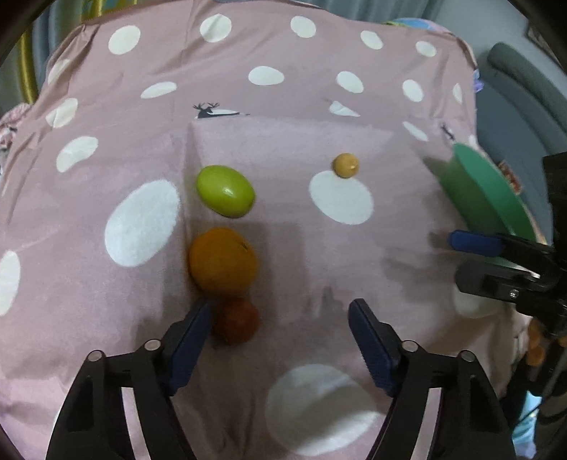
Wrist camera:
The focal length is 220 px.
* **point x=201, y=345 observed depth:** 3.3 inches
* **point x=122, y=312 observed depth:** 4.0 inches
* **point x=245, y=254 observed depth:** 5.0 inches
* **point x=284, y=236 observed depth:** 7.0 inches
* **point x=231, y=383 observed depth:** 4.1 inches
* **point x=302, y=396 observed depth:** 4.2 inches
